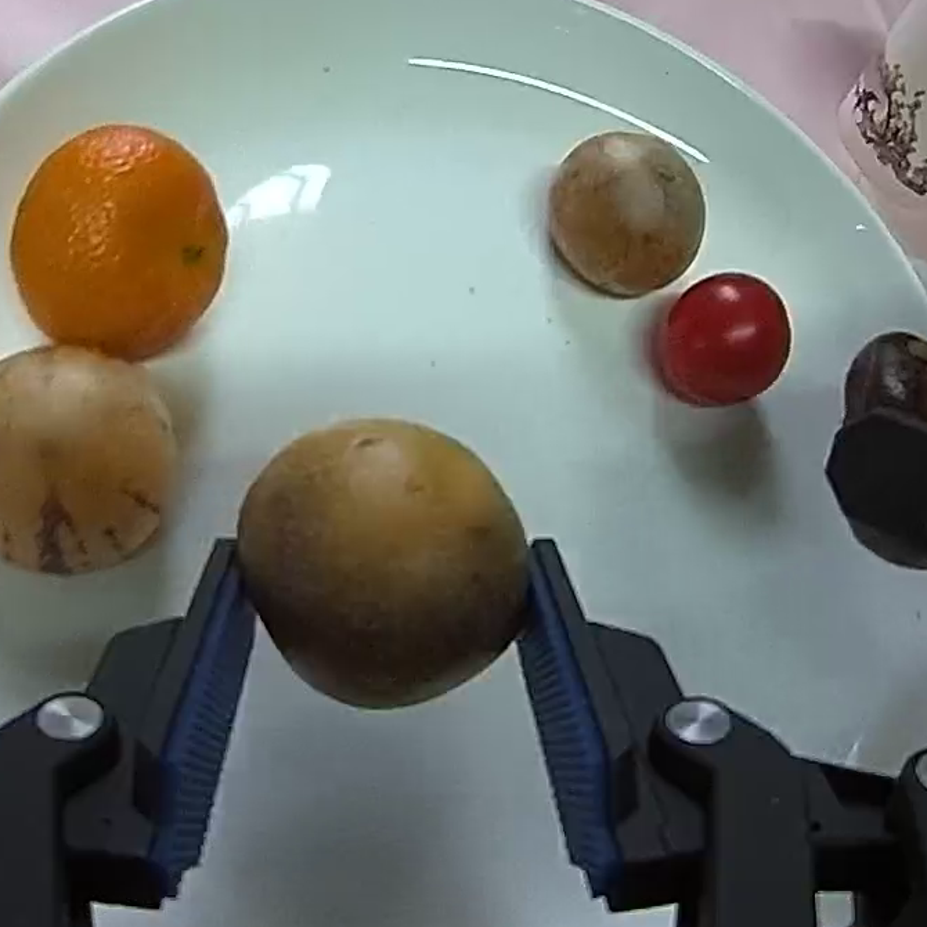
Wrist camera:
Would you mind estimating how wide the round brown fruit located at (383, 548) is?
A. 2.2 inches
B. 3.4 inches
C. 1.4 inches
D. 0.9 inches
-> C
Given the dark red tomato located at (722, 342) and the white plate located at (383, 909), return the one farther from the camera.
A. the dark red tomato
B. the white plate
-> A
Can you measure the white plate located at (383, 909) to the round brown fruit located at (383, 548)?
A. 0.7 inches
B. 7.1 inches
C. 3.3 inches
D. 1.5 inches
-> C
